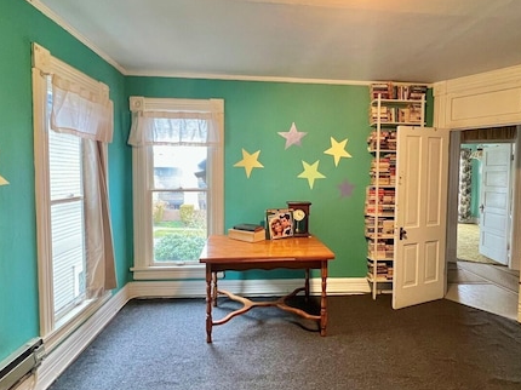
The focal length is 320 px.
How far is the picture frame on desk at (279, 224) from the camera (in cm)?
316.6
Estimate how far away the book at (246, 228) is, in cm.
310.4
